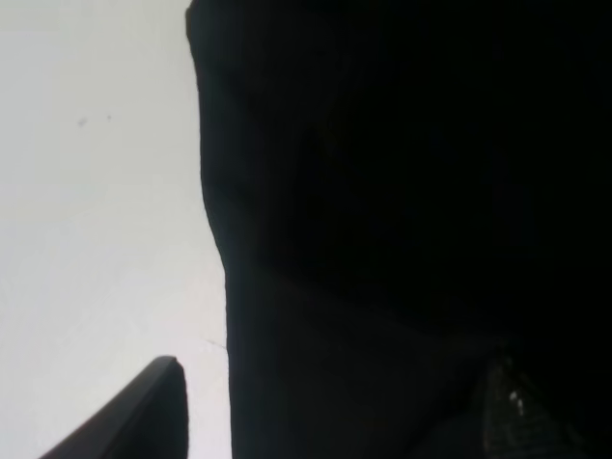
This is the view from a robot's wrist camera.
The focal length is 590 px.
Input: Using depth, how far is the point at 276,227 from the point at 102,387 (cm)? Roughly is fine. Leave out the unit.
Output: 8
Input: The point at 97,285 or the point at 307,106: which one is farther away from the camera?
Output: point at 97,285
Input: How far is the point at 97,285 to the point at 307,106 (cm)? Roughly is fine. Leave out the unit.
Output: 9
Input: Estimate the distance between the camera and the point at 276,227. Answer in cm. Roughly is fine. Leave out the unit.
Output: 16
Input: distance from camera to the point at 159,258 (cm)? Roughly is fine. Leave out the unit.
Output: 17
